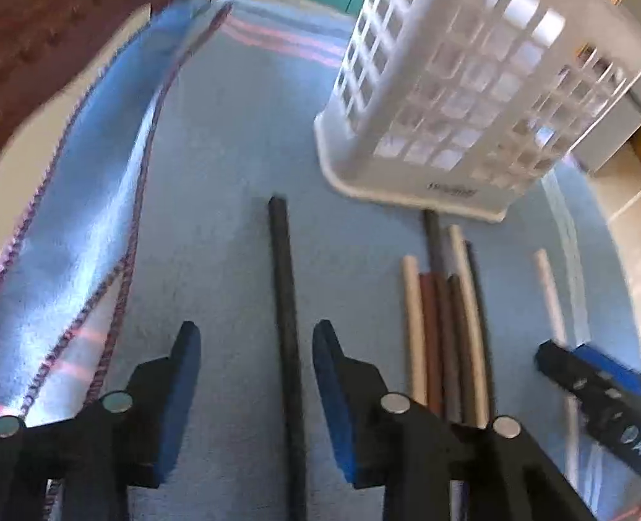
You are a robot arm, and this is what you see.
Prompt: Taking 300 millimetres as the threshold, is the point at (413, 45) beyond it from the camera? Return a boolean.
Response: false

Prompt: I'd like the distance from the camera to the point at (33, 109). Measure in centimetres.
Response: 8.0

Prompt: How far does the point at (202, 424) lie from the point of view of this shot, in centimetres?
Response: 11.6

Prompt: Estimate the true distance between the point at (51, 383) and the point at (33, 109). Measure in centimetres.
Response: 8.8

